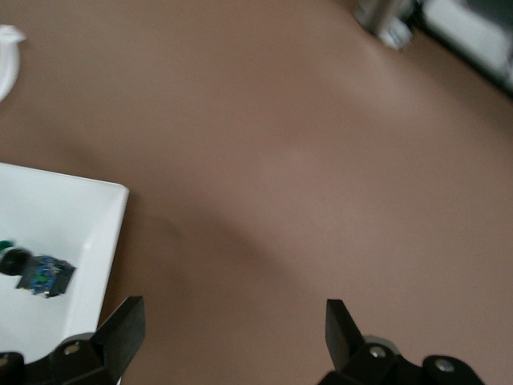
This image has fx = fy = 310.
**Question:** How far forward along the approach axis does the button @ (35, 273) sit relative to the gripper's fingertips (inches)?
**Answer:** 6.5

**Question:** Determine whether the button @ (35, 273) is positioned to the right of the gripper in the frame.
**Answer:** no

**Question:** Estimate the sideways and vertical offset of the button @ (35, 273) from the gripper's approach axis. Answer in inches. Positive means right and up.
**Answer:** (-8.9, -1.8)

